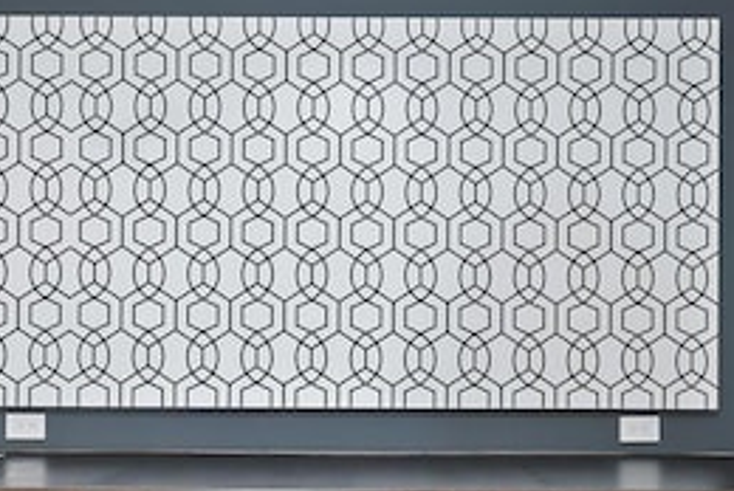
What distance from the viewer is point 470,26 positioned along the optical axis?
3.62 meters

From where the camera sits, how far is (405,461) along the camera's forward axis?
3.35 metres

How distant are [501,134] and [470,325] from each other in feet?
1.95

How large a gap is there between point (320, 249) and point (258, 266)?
0.20 meters

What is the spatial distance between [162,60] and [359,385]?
1164 millimetres

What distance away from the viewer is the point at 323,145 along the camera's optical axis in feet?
11.8

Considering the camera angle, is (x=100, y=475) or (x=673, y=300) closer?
(x=100, y=475)

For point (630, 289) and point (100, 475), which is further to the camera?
point (630, 289)

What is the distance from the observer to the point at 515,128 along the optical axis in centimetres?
359

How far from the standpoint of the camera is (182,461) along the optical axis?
3321 millimetres

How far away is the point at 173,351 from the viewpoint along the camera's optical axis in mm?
3528

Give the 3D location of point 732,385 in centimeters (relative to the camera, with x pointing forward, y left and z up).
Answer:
(354, -113, -43)

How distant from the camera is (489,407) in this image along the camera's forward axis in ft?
11.5

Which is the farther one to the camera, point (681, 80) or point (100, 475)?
point (681, 80)

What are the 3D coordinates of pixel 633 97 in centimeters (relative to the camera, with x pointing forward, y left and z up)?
(359, -82, 45)

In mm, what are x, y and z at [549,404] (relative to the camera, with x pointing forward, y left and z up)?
(3512, -557, -490)

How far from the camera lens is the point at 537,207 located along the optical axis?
357cm

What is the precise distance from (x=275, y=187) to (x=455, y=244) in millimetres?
580

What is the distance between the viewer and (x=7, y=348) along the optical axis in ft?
11.6

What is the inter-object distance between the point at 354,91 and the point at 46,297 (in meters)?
1.13

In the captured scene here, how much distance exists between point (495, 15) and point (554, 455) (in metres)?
1.37
